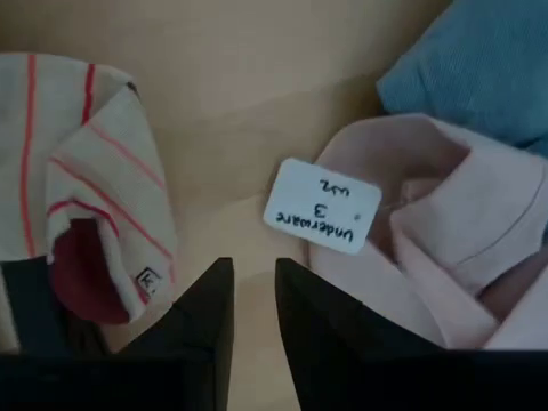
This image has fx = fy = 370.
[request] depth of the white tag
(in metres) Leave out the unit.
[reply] 0.177
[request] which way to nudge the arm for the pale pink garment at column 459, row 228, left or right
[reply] right
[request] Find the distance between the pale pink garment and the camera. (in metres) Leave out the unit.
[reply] 0.152
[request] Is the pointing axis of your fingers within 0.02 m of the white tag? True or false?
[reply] false
